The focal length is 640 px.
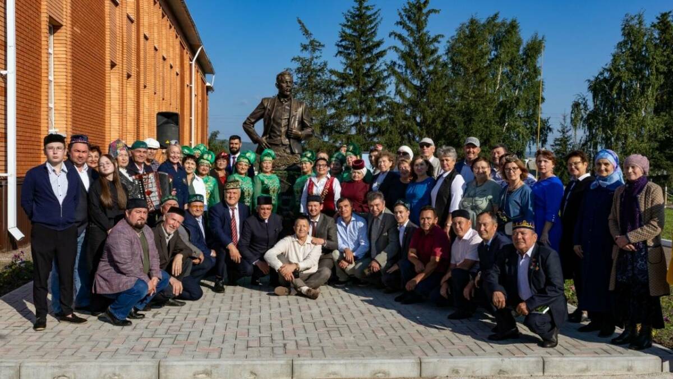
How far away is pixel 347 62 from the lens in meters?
41.2

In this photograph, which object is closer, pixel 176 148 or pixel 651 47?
pixel 176 148

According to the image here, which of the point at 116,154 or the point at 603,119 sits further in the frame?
the point at 603,119

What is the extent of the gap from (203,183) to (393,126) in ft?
102

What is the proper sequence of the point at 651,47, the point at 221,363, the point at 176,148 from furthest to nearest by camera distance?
the point at 651,47 > the point at 176,148 > the point at 221,363

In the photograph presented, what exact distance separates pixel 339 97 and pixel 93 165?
33194 millimetres

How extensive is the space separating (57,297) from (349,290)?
378cm

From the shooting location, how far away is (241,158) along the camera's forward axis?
9844 millimetres

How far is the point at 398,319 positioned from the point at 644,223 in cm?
269

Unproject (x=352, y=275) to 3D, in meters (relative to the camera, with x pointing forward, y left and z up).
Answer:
(9.03, -0.22, -1.21)

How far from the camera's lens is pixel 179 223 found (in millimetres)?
7715

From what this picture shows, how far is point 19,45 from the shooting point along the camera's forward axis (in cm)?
1279

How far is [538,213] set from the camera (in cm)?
703

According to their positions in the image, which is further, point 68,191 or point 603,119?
point 603,119

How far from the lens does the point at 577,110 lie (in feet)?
131

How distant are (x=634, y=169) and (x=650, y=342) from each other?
5.27 feet

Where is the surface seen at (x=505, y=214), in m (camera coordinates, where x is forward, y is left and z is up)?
(7.32, -1.93, -0.29)

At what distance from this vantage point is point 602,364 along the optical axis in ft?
17.8

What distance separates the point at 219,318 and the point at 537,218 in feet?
11.9

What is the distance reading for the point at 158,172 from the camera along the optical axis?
28.1 feet

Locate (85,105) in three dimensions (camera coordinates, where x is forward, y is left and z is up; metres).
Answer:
(17.09, 6.68, 2.22)

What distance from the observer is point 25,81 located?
43.2 ft

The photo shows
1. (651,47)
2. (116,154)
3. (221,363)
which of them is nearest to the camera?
(221,363)
